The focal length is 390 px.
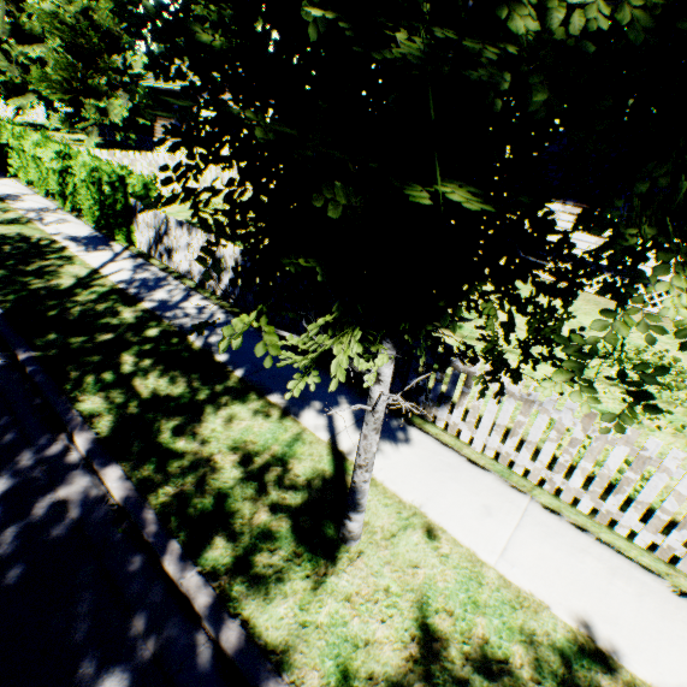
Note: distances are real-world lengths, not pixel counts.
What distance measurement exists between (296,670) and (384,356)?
233 centimetres

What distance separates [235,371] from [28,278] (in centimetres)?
526

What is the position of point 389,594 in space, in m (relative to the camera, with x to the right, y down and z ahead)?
(0.39, 2.16, 3.25)

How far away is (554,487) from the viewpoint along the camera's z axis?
4503 mm

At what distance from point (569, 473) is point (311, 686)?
4023 millimetres

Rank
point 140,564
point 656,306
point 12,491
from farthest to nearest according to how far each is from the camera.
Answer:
point 656,306 → point 12,491 → point 140,564

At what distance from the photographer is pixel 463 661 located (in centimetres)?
288

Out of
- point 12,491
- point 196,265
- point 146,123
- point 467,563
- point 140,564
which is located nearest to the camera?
point 140,564

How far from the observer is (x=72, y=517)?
3.66m

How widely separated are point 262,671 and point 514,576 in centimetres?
234

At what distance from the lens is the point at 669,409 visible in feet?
22.1

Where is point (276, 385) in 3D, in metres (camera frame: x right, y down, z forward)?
(-0.99, 0.63, 5.72)

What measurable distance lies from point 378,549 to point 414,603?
544mm

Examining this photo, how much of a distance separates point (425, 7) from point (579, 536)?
4.74 metres

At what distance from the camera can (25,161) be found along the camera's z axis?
14.0 m

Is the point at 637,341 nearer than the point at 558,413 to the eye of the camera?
No

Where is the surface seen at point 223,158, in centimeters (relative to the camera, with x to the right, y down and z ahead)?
(-66, -101, 214)

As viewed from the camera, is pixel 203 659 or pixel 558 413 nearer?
pixel 203 659

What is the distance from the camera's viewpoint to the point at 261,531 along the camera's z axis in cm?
364

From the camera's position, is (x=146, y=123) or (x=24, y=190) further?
(x=146, y=123)

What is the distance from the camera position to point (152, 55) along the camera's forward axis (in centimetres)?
206

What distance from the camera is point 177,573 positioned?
3.21m

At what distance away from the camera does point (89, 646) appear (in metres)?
2.80
